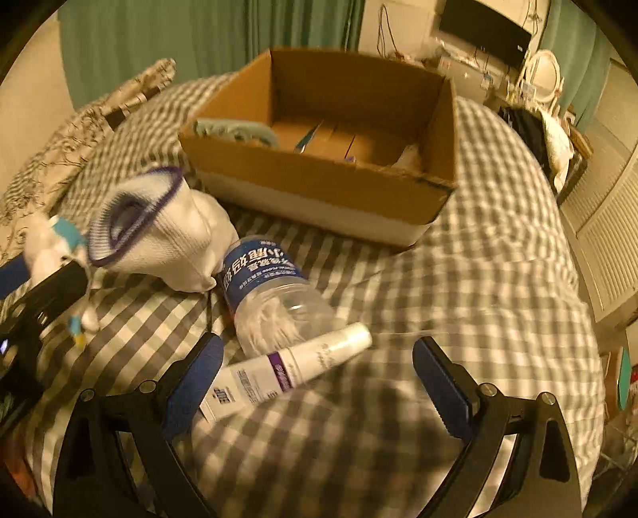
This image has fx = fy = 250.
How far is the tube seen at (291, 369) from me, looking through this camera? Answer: 13.1 cm.
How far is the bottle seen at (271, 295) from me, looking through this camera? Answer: 14.4 cm.
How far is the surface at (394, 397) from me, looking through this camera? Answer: 11.3 cm.
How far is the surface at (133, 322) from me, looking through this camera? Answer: 12.3 cm.
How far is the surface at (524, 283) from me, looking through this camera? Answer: 14.2 cm.
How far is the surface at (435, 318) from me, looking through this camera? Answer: 15.0 cm.
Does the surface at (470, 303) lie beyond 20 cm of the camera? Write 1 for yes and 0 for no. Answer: 0
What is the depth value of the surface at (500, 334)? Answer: 12.2 cm.
